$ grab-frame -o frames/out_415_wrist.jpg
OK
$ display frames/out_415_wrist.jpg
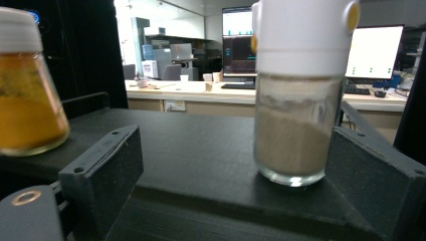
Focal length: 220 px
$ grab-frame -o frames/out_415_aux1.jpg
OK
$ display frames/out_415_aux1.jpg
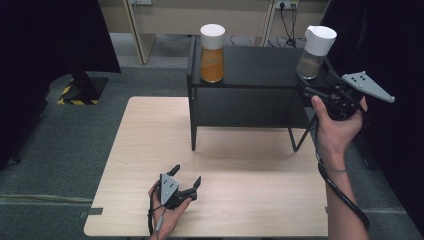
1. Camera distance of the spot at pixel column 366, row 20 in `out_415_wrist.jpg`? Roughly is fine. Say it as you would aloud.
four hundred forty-seven centimetres
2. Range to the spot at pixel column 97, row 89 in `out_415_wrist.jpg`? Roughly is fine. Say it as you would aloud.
one hundred twenty-six centimetres
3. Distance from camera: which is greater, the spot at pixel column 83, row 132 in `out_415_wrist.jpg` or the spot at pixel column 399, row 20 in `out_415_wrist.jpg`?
the spot at pixel column 399, row 20 in `out_415_wrist.jpg`
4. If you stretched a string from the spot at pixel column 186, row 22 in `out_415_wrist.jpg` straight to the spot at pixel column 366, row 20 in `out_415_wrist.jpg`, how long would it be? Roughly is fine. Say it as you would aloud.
four hundred three centimetres
